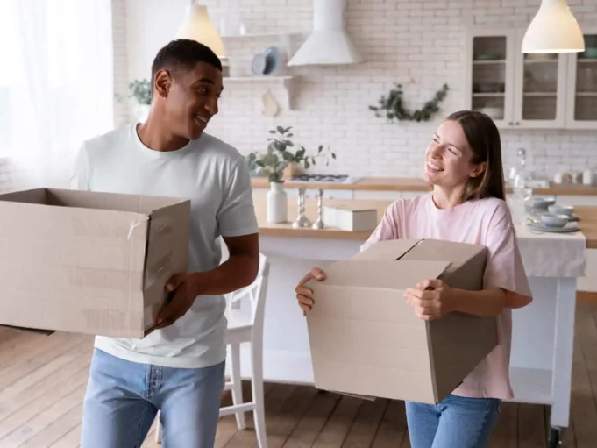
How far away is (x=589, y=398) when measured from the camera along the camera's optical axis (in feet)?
12.4

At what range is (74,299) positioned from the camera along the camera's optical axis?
1427mm

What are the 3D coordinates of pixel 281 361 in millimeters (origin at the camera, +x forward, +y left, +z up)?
(3690, 81, -669)

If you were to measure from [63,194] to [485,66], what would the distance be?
4.80 metres

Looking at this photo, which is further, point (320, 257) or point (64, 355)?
point (64, 355)

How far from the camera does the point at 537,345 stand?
3540 millimetres

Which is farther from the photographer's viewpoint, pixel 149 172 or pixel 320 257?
pixel 320 257

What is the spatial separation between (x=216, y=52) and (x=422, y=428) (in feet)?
8.13

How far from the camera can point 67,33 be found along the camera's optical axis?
18.1 ft

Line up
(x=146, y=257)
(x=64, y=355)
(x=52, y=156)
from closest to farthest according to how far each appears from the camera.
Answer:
(x=146, y=257) < (x=64, y=355) < (x=52, y=156)

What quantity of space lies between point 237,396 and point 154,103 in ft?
6.47

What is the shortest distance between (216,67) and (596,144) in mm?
5057

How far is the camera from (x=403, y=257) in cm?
163

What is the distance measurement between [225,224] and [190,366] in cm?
32

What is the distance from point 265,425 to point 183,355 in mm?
1840

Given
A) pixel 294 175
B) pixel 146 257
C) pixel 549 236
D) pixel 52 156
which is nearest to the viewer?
pixel 146 257

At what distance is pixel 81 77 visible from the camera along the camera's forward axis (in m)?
5.67

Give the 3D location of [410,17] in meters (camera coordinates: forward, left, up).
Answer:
(6.22, -0.92, 1.70)

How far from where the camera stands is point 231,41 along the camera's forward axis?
260 inches

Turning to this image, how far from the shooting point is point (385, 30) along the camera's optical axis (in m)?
6.30

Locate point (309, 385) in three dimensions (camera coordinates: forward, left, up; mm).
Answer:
(3822, -57, -812)

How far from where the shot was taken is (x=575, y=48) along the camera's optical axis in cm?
361

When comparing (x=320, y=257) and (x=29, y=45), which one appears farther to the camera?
(x=29, y=45)
